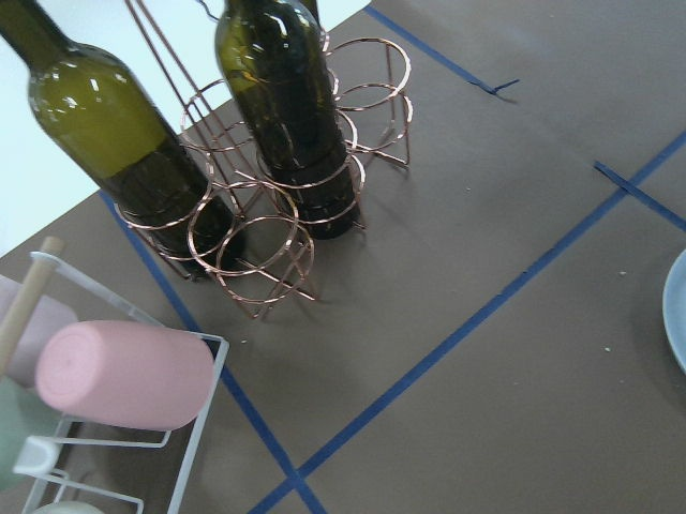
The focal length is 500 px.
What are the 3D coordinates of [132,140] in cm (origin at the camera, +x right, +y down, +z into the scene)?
(-14.7, -8.3, 34.8)

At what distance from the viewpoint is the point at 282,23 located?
312mm

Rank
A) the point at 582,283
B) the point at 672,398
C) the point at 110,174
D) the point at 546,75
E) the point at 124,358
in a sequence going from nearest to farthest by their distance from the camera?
1. the point at 124,358
2. the point at 110,174
3. the point at 672,398
4. the point at 582,283
5. the point at 546,75

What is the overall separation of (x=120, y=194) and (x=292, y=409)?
224 millimetres

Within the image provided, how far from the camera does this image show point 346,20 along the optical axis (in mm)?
636

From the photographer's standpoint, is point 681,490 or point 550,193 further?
point 550,193

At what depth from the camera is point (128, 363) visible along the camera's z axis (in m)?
0.316

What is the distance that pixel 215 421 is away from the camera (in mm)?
435

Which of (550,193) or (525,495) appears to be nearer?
(525,495)

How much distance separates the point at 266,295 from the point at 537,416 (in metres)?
0.260

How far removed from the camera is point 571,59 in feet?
1.808

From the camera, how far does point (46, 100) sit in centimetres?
30.8

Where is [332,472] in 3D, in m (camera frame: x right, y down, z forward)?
(-0.009, 0.172, 0.403)

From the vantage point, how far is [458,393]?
0.415m

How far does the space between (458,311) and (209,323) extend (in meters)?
0.233

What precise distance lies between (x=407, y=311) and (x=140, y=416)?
0.769ft

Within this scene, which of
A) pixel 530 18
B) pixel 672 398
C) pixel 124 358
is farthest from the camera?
pixel 530 18

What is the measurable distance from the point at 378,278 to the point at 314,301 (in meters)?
0.064

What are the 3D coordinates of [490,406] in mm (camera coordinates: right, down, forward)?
(120, 120, 407)

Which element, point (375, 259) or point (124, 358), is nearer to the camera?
point (124, 358)

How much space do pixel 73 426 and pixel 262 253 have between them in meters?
0.232

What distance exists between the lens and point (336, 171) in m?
0.420

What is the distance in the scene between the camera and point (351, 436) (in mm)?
413
